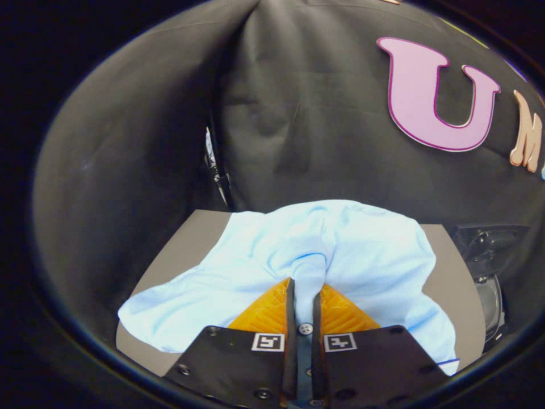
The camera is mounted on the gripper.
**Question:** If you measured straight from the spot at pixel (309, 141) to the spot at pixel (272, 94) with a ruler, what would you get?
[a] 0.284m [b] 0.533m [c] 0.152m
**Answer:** [c]

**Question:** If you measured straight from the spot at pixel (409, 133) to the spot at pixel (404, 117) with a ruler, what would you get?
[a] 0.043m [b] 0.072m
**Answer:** [a]

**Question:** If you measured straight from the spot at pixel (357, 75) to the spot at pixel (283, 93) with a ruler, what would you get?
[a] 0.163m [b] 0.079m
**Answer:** [a]

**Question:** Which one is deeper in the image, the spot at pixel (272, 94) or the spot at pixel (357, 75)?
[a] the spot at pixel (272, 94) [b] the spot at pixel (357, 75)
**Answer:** [a]

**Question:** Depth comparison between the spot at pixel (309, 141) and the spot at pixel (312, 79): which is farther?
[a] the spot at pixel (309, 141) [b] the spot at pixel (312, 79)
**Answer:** [a]

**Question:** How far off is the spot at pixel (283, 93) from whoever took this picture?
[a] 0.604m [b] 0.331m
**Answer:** [b]

